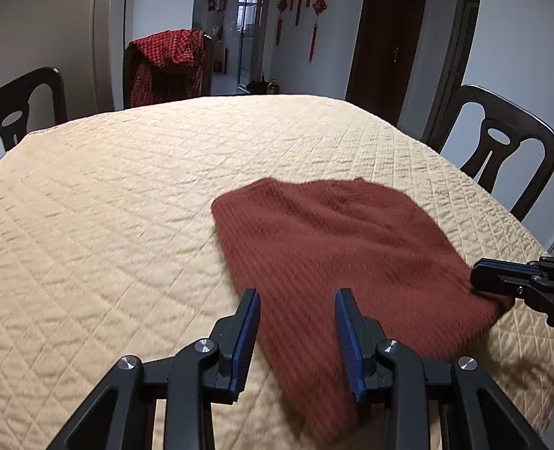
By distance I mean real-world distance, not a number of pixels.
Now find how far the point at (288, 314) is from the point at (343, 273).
They're about 43 millimeters apart.

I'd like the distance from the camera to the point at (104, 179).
The depth is 291 millimeters.

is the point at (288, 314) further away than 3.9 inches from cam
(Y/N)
Y

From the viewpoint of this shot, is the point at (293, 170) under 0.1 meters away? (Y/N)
N

